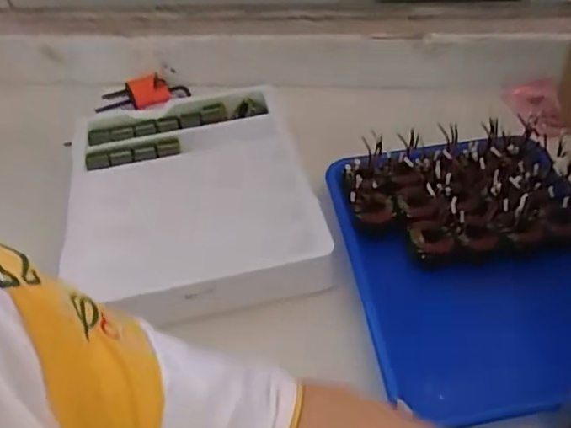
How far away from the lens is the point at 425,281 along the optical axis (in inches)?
24.52

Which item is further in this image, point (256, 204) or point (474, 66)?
point (474, 66)

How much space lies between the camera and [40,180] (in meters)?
0.95

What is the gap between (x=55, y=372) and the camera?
0.805 feet

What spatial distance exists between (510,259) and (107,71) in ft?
2.04

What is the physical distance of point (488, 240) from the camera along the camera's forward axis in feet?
1.83

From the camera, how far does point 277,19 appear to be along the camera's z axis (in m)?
0.86

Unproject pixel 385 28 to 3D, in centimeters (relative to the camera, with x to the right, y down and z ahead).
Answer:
(13.9, -25.8, 79.7)

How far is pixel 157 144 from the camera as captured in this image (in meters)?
0.69

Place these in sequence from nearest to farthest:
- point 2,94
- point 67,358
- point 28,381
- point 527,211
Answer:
1. point 28,381
2. point 67,358
3. point 527,211
4. point 2,94

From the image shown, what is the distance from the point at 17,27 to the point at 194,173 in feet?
1.45

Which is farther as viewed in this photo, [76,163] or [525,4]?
[525,4]

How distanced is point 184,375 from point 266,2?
2.255 feet

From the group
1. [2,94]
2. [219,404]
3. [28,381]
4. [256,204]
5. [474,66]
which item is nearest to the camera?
[28,381]

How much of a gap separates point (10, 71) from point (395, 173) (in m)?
0.62

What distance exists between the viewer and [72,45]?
2.815 ft

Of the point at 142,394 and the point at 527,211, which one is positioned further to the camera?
the point at 527,211

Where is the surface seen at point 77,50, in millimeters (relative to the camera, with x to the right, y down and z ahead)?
(-311, -245, 856)

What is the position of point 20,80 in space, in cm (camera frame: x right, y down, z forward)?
(-40.7, -20.5, 88.2)

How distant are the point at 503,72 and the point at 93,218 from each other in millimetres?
599

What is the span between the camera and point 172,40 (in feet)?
2.72

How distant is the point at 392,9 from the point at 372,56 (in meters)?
0.07

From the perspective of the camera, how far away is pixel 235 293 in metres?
0.54
